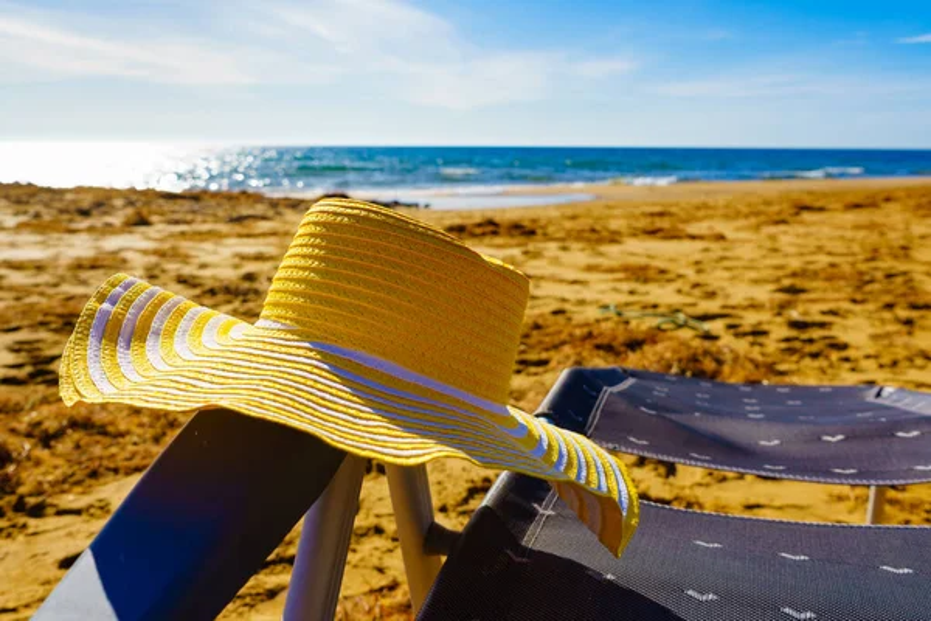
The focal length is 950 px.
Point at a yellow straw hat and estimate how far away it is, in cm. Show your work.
Location: (354, 357)
Opposite edges: (89, 306), (619, 464)
Span in the image = √((619 - 89)² + (464 - 306)²) = 553 px
True span ≈ 39.2 cm
Distance = focal length × true span / span in the image = 950 × 39.2 / 553 = 67.3 cm
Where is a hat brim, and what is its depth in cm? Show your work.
Location: (326, 396)
Opposite edges: (79, 326), (629, 485)
Span in the image = √((629 - 79)² + (485 - 326)²) = 573 px
True span ≈ 39.0 cm
Distance = focal length × true span / span in the image = 950 × 39.0 / 573 = 64.7 cm
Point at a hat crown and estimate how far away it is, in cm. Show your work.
Location: (399, 295)
Opposite edges: (287, 252), (517, 342)
Span in the image = √((517 - 287)² + (342 - 252)²) = 247 px
True span ≈ 17.8 cm
Distance = focal length × true span / span in the image = 950 × 17.8 / 247 = 68.5 cm
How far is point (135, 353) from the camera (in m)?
0.686
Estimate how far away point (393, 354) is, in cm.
66.2
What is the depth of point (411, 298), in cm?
67.8
